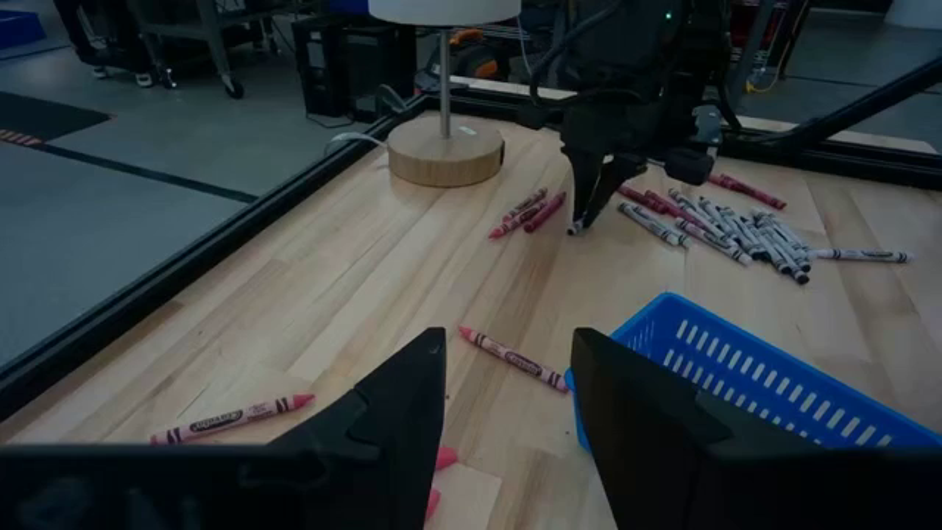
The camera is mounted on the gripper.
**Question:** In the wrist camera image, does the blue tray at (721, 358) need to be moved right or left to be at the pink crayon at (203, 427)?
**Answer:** Left

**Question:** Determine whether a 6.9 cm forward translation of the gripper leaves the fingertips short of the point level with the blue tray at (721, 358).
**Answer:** Yep

